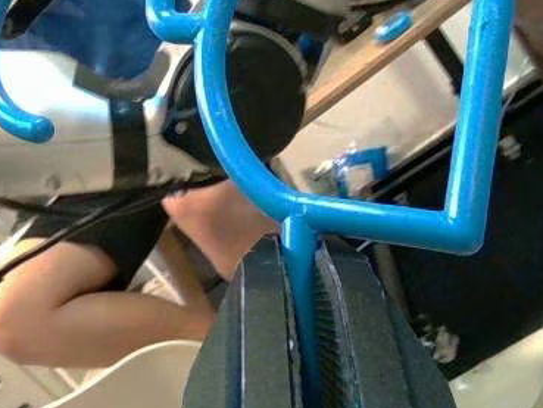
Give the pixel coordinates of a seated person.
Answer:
(105, 12)

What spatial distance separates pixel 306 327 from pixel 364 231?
0.75 inches

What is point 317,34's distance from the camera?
28.2cm

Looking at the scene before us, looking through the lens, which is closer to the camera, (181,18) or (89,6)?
(181,18)

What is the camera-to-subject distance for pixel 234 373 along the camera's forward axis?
0.07 m

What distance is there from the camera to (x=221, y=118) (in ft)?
0.36

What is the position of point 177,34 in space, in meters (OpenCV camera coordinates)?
(-0.019, -0.034, 0.116)

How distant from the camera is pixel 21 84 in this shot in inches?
10.14

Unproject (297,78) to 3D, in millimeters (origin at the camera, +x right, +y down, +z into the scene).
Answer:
(13, -62, 286)

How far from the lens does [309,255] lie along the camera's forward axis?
9.7cm

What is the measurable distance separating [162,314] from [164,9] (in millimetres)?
872

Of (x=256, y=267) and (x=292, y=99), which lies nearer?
(x=256, y=267)

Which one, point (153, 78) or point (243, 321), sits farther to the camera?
point (153, 78)

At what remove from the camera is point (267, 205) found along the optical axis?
10.4 centimetres

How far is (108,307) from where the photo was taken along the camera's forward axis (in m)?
0.92

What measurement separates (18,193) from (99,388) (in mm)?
430

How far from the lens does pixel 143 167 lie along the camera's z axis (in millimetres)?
277

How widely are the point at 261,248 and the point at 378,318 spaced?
0.02m
